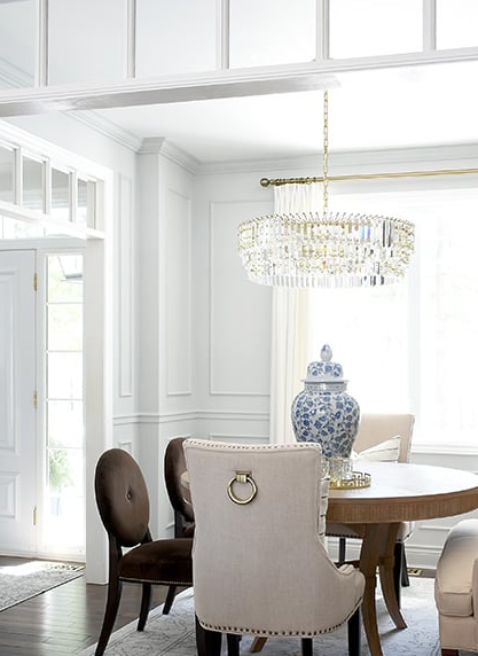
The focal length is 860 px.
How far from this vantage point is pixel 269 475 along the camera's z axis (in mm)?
2929

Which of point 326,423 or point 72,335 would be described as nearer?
point 326,423

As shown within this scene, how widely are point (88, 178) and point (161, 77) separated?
2.84 m

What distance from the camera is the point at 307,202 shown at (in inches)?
241

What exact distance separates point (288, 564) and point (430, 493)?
2.56 feet

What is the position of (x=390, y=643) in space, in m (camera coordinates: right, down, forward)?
(0.72, 1.50, 4.02)

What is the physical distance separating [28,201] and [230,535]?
3.89m

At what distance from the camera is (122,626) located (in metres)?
4.35

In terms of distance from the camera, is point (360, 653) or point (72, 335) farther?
point (72, 335)

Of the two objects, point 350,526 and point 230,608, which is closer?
point 230,608

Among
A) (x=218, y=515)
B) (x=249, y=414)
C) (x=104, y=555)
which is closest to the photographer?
(x=218, y=515)

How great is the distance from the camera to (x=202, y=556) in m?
3.09

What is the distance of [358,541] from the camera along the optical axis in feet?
20.0

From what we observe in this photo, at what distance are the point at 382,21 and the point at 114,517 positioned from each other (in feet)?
7.95

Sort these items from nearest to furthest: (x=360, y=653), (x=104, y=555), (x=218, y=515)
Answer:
(x=218, y=515)
(x=360, y=653)
(x=104, y=555)

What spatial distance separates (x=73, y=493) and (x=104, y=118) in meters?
2.52

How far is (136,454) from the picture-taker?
5.86m

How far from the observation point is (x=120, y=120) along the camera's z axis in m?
5.42

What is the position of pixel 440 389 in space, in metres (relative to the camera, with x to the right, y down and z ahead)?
(1.40, 0.43, 5.93)

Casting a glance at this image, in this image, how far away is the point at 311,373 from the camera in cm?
397

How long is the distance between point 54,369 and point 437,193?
292 centimetres

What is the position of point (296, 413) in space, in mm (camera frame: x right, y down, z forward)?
(260, 388, 3902)

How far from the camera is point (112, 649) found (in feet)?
13.0
